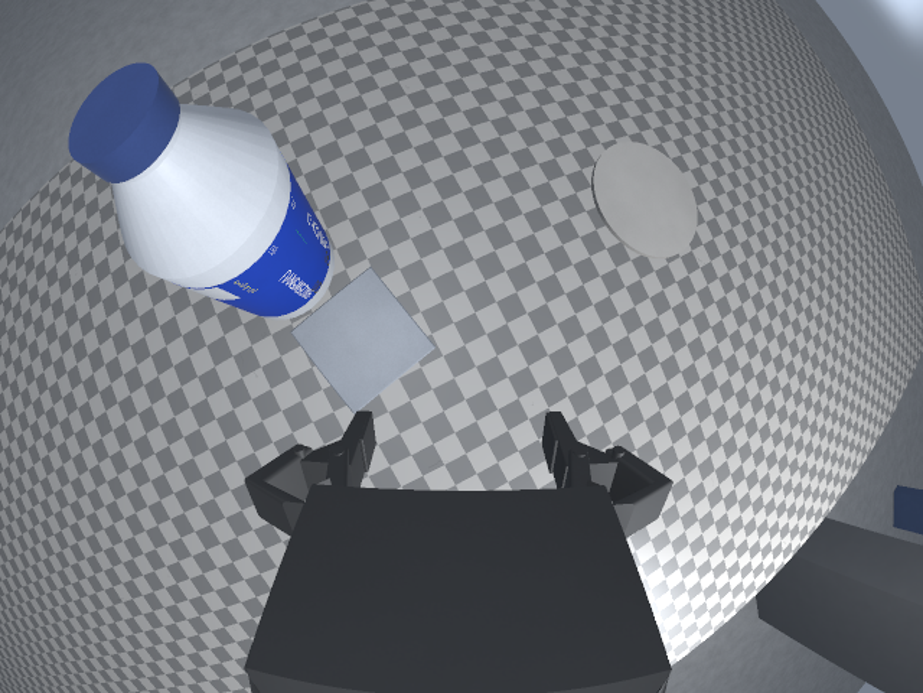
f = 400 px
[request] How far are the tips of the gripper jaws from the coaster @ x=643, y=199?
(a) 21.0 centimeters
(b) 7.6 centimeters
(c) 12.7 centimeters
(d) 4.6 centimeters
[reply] (a)
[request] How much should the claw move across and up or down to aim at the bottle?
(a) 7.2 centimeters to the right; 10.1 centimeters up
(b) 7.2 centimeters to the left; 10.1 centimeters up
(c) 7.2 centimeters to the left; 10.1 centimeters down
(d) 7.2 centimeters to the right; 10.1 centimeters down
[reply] (b)
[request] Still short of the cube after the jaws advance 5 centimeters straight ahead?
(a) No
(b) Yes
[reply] (a)
